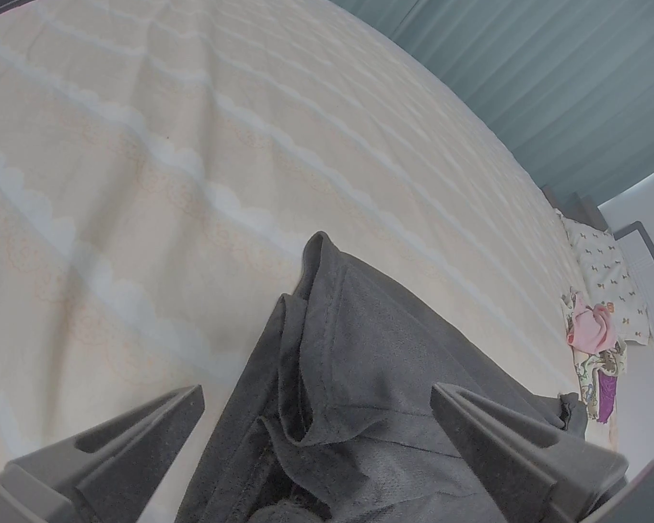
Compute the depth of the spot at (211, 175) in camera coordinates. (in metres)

approx. 0.137 m

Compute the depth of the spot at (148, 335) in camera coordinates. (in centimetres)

approx. 8.9 cm

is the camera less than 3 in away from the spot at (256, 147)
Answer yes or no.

no

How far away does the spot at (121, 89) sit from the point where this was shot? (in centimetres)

approx. 12.4 cm

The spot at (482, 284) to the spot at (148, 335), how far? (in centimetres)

approx. 29.5 cm

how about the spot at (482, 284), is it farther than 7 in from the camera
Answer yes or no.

yes

